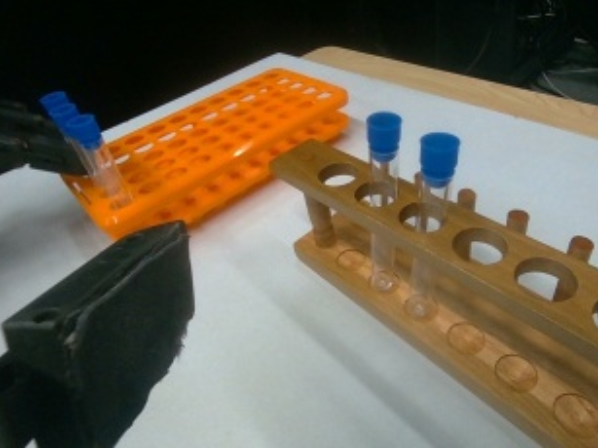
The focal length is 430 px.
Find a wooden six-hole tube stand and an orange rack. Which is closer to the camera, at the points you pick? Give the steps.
Wooden six-hole tube stand: at (521, 343), depth ~ 21.9 cm
Orange rack: at (193, 160), depth ~ 34.7 cm
Compare the depths: 21.9 < 34.7
Answer: wooden six-hole tube stand
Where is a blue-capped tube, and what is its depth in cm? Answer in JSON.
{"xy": [439, 143], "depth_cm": 17.2}
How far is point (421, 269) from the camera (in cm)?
21.5
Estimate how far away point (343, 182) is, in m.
0.375
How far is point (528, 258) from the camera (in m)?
0.170
